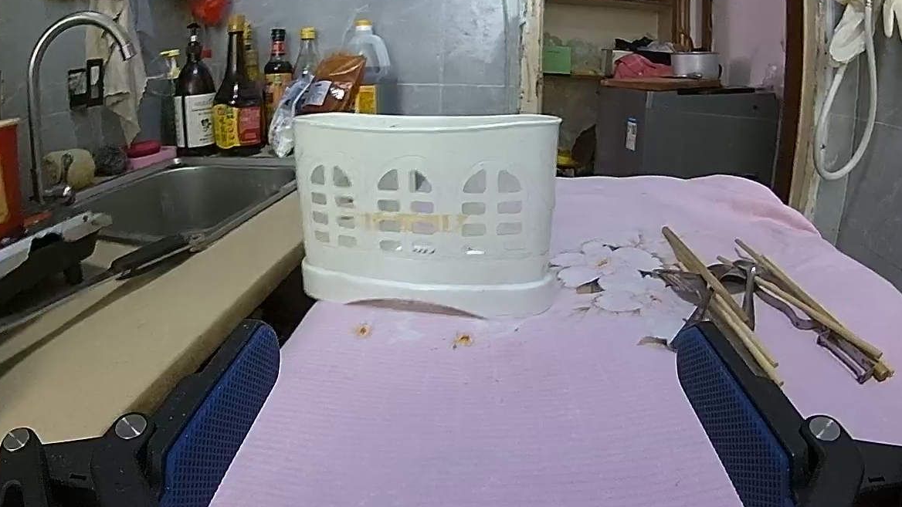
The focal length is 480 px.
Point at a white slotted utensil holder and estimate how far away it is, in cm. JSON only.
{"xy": [429, 209], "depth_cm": 29.3}
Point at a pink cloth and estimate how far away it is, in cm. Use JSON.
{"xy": [510, 456], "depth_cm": 18.2}
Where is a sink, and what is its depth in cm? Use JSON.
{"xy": [194, 197], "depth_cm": 75.0}
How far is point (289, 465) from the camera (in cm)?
16.8
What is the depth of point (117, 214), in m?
0.59
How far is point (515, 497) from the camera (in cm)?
15.9
